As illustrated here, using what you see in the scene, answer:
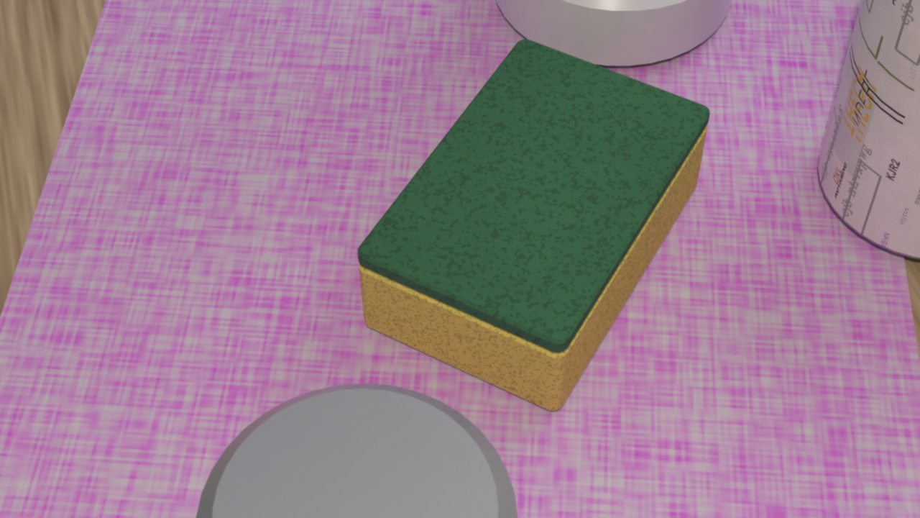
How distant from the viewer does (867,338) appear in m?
0.469

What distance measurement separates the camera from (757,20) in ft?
1.848

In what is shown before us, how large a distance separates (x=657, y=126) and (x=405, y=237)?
9.4 cm

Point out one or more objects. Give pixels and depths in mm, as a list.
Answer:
- sponge (532, 221): 450 mm

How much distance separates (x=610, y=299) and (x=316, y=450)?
6.75 inches

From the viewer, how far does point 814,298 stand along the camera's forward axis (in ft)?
1.572

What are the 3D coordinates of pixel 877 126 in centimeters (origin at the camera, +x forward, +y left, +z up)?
(45.6, -13.1, 4.2)

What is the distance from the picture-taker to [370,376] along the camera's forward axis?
461 millimetres

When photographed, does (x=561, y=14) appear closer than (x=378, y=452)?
No

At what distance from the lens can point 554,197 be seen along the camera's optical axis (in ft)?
1.497

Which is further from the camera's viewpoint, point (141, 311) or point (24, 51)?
point (24, 51)

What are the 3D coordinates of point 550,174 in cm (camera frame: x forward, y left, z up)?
(46.2, -2.9, 2.7)

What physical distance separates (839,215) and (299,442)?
0.844 feet

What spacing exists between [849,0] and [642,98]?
0.445 feet

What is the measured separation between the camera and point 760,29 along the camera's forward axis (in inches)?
22.05

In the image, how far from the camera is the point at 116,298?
18.94 inches

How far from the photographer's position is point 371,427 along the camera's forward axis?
306mm

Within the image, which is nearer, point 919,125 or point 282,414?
point 282,414
